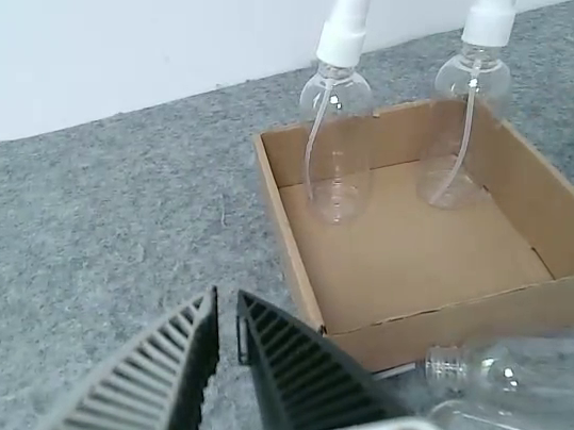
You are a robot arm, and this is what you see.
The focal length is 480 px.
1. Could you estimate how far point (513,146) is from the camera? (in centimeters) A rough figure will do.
36 cm.
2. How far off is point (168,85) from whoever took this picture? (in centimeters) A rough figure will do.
54 cm.
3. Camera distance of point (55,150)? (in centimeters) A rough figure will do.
47 cm.
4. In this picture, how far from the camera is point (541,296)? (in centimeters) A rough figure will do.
28 cm.
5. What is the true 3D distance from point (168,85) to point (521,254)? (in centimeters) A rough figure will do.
40 cm.
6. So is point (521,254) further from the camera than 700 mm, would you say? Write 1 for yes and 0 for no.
0
